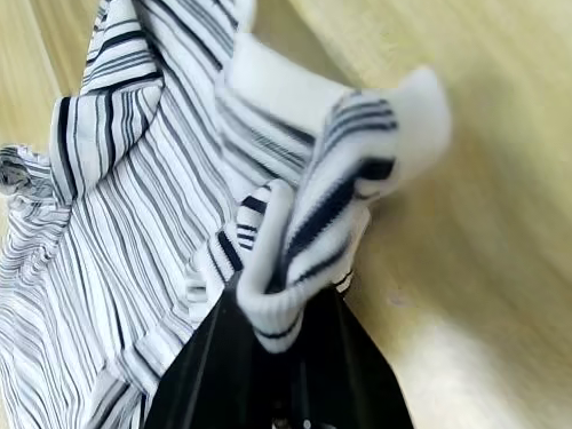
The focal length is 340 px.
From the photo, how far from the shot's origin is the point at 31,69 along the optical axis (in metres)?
0.28

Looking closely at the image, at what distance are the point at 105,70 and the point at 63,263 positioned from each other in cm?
11.8

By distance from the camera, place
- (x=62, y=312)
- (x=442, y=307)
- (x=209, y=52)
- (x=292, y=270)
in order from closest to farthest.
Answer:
(x=292, y=270) < (x=442, y=307) < (x=209, y=52) < (x=62, y=312)

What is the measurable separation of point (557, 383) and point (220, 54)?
0.14 m

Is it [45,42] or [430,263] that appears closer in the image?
[430,263]

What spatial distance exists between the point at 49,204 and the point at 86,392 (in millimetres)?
114

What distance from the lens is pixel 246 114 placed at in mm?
110

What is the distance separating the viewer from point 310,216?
68 millimetres

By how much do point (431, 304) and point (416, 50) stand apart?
0.225 ft

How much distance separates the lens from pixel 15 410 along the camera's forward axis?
0.909 feet

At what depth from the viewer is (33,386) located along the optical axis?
245mm

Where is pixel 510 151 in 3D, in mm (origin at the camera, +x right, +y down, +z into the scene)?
(53, -15, 83)

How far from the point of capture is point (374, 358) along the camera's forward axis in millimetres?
59

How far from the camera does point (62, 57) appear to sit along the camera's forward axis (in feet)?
0.82

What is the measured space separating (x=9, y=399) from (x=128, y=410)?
0.709ft

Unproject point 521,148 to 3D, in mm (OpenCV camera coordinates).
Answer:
(55, -15, 82)

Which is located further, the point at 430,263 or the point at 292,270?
the point at 430,263

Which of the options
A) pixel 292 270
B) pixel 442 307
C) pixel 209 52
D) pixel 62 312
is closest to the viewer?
pixel 292 270

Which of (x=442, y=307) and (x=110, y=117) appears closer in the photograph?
(x=442, y=307)

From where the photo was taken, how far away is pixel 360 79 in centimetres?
10.6

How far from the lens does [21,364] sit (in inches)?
10.32

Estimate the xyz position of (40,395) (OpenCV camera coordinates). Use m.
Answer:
(-0.175, 0.129, 0.237)

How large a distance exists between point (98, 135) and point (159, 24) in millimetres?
58
